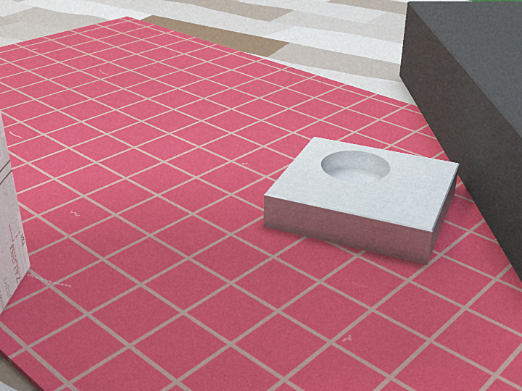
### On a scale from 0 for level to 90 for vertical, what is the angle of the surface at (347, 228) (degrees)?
90

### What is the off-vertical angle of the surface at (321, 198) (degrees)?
90

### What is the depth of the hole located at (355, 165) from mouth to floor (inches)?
0.3

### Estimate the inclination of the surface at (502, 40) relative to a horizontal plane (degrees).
0

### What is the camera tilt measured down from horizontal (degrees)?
30

